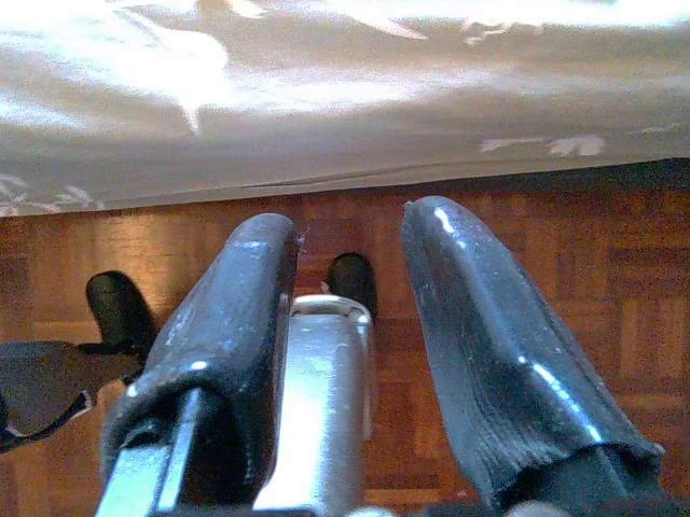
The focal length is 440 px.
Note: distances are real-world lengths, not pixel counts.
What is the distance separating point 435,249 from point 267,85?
0.203m

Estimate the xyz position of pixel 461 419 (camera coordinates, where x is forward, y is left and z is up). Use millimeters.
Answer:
(68, -19, -26)

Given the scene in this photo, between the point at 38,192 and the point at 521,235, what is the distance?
62.1 cm

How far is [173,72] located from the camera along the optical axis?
24.1 cm

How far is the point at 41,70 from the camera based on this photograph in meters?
0.240

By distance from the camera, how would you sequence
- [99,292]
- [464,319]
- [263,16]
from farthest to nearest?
[99,292], [263,16], [464,319]

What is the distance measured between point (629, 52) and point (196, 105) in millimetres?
246

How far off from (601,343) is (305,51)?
2.239 ft

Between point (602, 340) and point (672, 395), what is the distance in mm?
155

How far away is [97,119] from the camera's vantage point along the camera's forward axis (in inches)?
10.20

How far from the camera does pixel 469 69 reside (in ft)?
0.789

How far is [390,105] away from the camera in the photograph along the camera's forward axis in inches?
10.15

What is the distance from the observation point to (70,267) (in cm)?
67.9

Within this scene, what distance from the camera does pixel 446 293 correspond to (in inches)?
2.84

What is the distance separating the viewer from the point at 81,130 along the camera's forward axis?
0.266 metres

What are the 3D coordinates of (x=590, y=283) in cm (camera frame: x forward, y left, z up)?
(67.7, -39.4, -4.7)

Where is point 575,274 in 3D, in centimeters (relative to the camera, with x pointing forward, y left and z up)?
(67.4, -36.8, -3.1)

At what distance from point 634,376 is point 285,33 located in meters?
0.761

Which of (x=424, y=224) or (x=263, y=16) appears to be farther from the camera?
(x=263, y=16)

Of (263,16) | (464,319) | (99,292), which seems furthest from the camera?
(99,292)

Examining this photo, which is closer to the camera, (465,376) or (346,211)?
(465,376)

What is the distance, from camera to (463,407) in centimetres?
6.8

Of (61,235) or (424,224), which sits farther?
(61,235)
